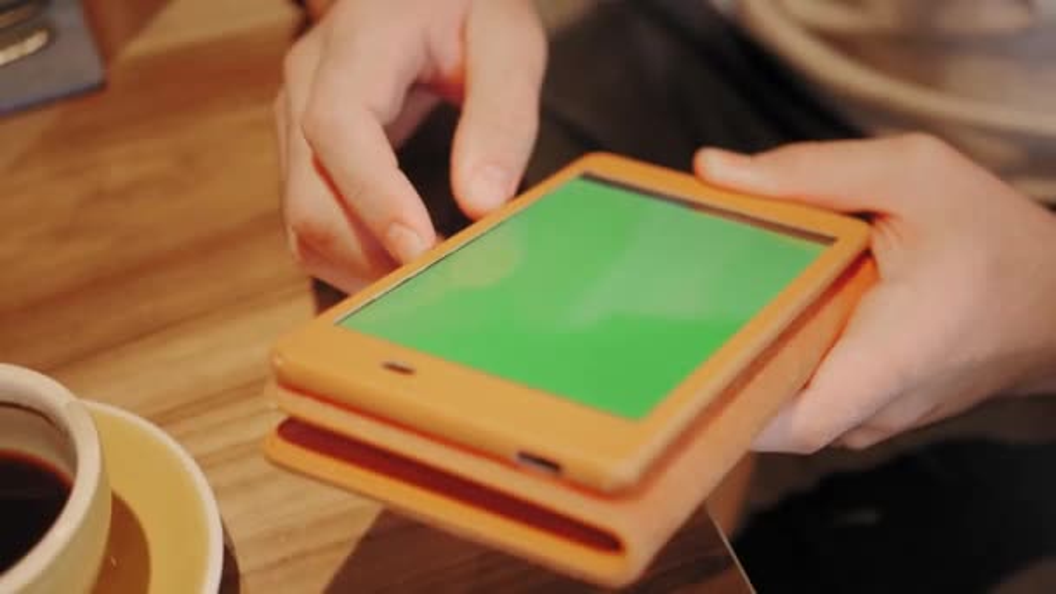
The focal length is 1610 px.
Prompt: Tell me the distance from the viewpoint to the green screen tablet at (x=593, y=292). Report lengths in mm. Answer in JSON.
Response: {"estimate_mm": 445}

Prompt: what's the real distance the orange tablet case at (x=521, y=403) to the green screen tablet at (x=593, y=292)
Report lengths in mm. Answer in JSON.
Response: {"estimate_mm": 59}

